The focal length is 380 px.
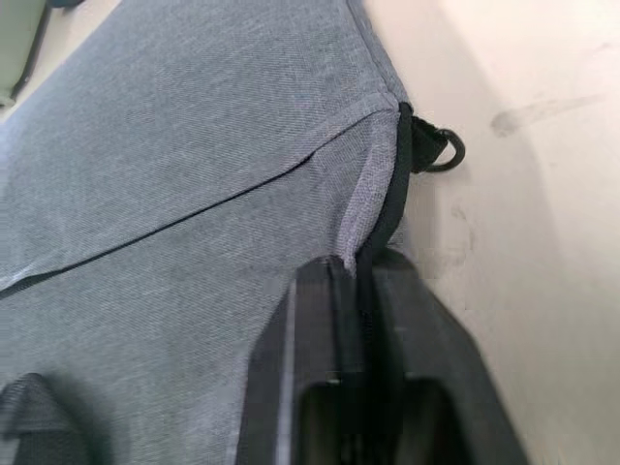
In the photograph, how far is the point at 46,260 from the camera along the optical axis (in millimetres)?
151

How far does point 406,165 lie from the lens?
3.94 inches

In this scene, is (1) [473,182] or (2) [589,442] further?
(1) [473,182]

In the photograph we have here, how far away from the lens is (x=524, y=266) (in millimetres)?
103

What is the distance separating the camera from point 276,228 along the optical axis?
11.2 cm

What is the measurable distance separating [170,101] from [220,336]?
95mm

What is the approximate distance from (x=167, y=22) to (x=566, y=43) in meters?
0.147

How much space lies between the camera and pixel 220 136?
13.2 centimetres

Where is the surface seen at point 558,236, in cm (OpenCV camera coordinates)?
(6.7, 0.1, 10.2)

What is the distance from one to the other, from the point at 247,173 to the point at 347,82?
0.043 m

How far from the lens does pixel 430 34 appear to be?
137 mm

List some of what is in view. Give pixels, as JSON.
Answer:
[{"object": "metal ring", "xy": [459, 150]}]

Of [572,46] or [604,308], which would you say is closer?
[604,308]

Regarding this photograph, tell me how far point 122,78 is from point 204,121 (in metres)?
0.054

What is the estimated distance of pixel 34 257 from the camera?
0.512 feet

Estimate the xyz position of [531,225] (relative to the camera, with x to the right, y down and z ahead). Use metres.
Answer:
(0.062, -0.002, 0.106)

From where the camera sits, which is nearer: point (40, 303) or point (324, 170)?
point (324, 170)

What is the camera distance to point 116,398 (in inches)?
4.65
